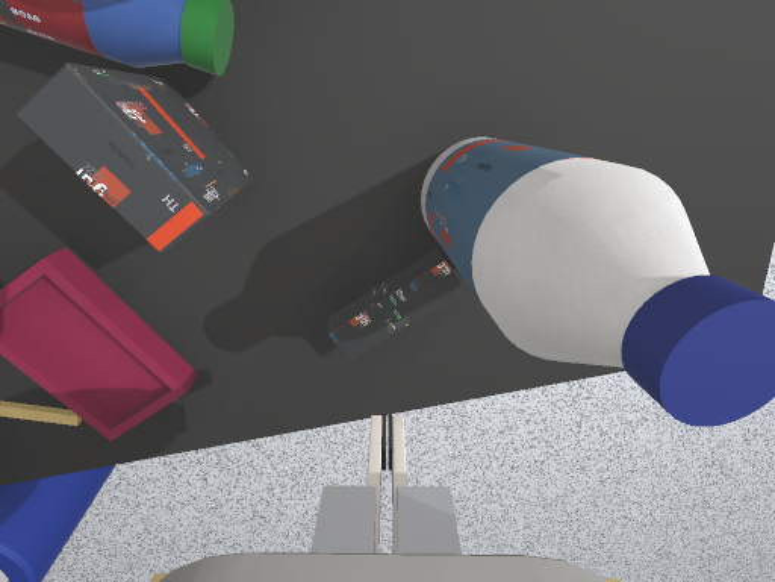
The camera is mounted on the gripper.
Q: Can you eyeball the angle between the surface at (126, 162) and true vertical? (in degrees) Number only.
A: 90
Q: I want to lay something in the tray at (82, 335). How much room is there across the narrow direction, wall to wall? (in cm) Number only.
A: 5.0
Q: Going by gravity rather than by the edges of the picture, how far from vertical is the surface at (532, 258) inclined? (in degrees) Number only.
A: 29
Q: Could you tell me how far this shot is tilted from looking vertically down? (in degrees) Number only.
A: 24
